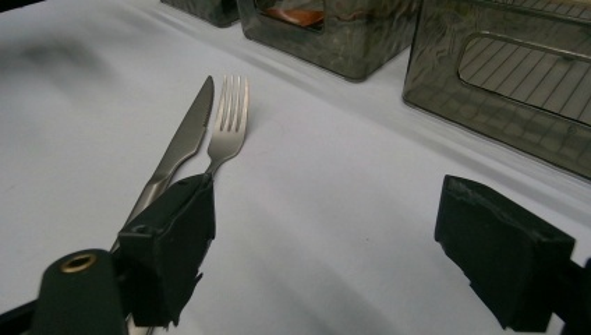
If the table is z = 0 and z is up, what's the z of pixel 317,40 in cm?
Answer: 2.3
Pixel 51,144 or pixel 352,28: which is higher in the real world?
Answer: pixel 352,28
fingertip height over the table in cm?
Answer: 4.8
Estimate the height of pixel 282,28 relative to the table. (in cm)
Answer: 2.3
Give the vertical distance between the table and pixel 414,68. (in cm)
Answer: 2.5
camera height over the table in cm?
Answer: 13.7
